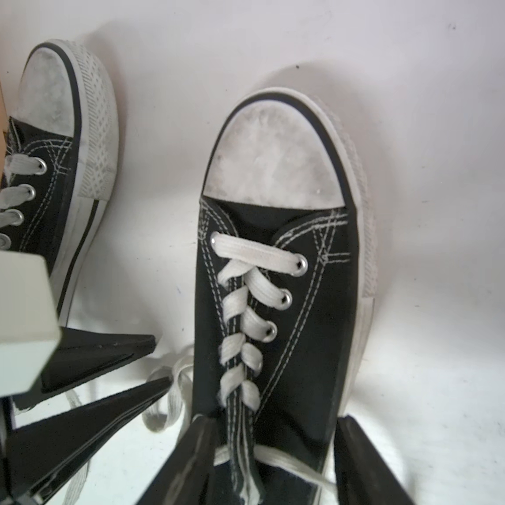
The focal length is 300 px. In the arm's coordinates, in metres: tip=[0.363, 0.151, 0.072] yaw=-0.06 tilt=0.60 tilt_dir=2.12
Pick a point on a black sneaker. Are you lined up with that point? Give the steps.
Black sneaker: pixel (287, 273)
Spot straight below the gripper: (295, 396)
Gap right in the picture ≈ -0.003 m
Gap up in the picture ≈ 0.048 m
Picture right, in the arm's axes = (cos(yaw), sin(yaw)) = (cos(-0.06), sin(-0.06)) = (0.998, -0.060)
Picture up, in the arm's axes = (-sin(yaw), cos(yaw)) = (0.060, 0.998)
Move = gap right × picture right + gap up × picture up = -0.003 × (0.998, -0.060) + 0.048 × (0.060, 0.998) = (0.000, 0.048) m
Target = tip + move = (0.363, 0.151) + (0.000, 0.048) = (0.363, 0.199) m
Length of the move = √(0.000² + 0.048²) = 0.048 m
Lined up (within 0.02 m)? 0.048 ≥ 0.02, so no
